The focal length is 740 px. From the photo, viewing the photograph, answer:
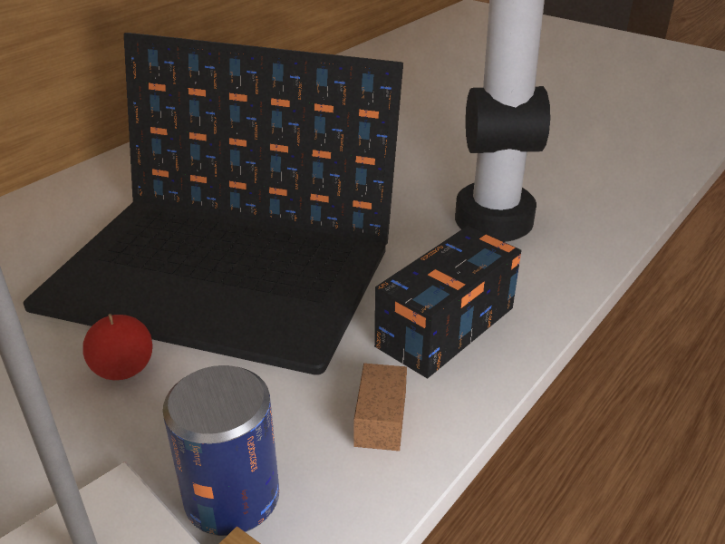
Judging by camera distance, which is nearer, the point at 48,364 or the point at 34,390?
the point at 34,390

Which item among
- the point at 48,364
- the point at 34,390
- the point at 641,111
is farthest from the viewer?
the point at 641,111

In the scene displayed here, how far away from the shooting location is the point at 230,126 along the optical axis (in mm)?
853

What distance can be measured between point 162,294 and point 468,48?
0.897 m

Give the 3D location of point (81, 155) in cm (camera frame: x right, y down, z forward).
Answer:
(-39.5, -16.4, 103.6)

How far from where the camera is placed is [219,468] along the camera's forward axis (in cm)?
50.1

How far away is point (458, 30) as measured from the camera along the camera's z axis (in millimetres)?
1514

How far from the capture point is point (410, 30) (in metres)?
1.514

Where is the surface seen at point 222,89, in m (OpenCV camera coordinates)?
(-0.159, -0.208, 0.839)

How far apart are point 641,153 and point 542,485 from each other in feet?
2.348

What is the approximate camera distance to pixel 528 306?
0.775 meters

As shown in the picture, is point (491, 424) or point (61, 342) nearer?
point (491, 424)

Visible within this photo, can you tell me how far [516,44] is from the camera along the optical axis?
763mm

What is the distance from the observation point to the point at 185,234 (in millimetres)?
865

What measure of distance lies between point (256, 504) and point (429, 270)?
273 millimetres

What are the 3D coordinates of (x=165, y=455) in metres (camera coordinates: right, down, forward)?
(-0.164, 0.152, 0.612)

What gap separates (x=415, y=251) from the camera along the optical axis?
0.857m

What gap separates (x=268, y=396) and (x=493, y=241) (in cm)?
31.7

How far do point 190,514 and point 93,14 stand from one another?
0.710 m

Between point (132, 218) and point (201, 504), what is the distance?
46.4 centimetres

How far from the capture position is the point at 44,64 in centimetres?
94.5

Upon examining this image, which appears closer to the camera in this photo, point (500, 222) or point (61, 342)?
point (61, 342)

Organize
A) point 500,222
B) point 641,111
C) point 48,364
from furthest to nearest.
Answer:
point 641,111 > point 500,222 > point 48,364
